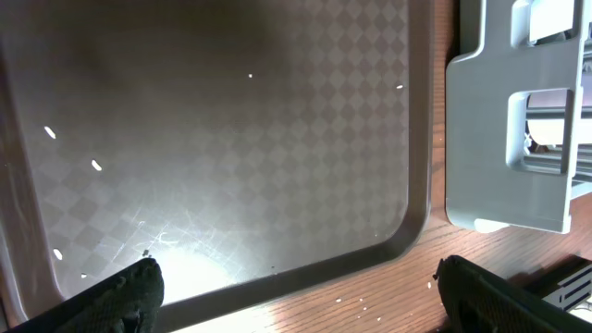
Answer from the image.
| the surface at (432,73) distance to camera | 260 millimeters. |
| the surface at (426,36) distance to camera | 256 millimeters. |
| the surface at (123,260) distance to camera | 187 millimeters. |
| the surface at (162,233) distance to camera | 195 millimeters. |
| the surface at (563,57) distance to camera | 207 millimeters. |
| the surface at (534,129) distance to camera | 291 millimeters. |
